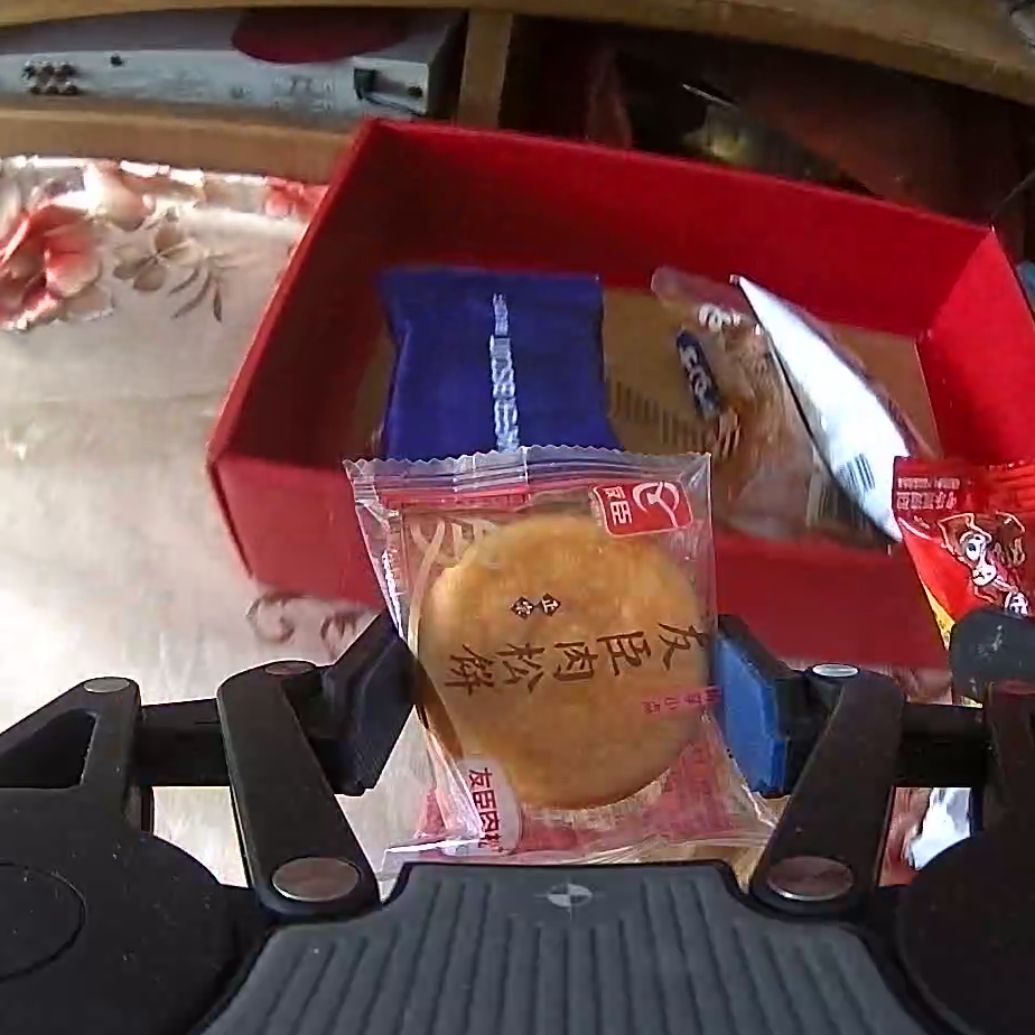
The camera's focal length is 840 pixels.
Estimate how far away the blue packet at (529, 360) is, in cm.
26.4
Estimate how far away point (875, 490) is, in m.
0.271
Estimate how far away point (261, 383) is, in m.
0.234
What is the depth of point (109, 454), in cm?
28.0
